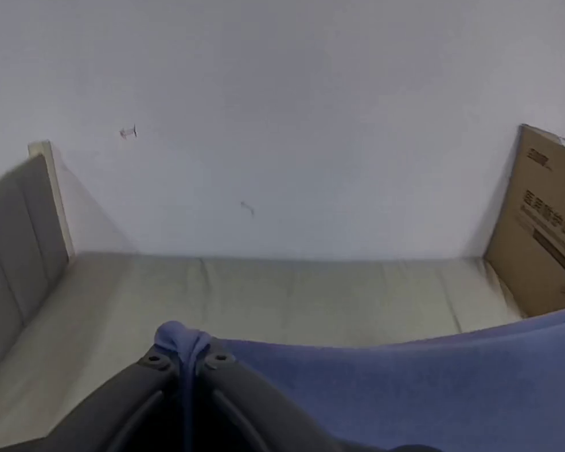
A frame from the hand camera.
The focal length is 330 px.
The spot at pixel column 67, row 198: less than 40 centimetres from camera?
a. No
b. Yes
a
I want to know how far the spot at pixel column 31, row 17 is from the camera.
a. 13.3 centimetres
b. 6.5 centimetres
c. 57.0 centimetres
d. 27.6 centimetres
c
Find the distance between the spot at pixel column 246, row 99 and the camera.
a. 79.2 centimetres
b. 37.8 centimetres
a
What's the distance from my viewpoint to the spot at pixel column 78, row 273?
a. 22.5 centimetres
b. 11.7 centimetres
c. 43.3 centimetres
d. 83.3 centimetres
d
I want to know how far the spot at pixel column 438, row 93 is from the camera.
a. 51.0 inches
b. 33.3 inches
b
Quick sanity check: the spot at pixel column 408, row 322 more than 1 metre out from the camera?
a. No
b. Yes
a
